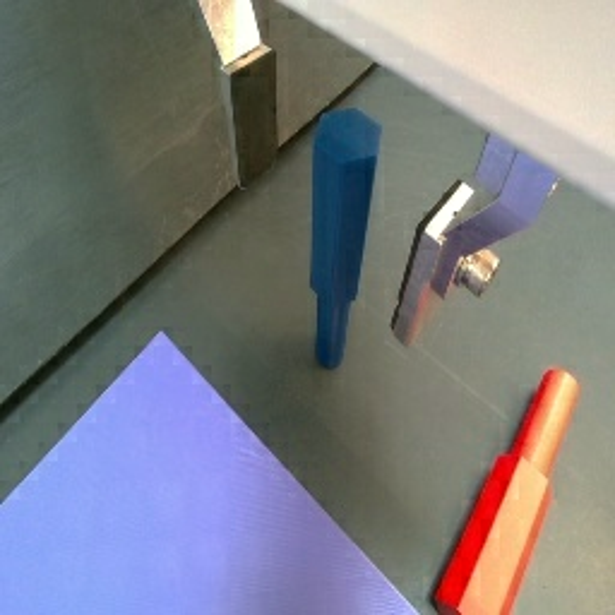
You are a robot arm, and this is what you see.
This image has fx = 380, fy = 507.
Q1. Which one is less deep in the scene, the spot at (416, 188) or the spot at (508, 399)?
A1. the spot at (508, 399)

Q2. Which one is less deep in the scene, the spot at (190, 306) or the spot at (114, 584)?
A2. the spot at (114, 584)

Q3. Tell me the distance between the spot at (27, 279) and the spot at (190, 306). Give it in centimeters.
A3. 7.8 cm

Q4. Tell me the distance from the viewpoint to the spot at (589, 474). Give it in centimeters.
A4. 16.9 cm

Q5. Guess how far the spot at (568, 467) is from the lens. Give it in centimeters.
A5. 17.1 cm

Q6. How far into the scene is the spot at (27, 279), counting from the camera? Give it in centimeters.
A6. 18.2 cm

Q7. In three-dimensional space, how far apart are the spot at (416, 188) and the spot at (568, 467)? Give it in centimeters.
A7. 15.1 cm

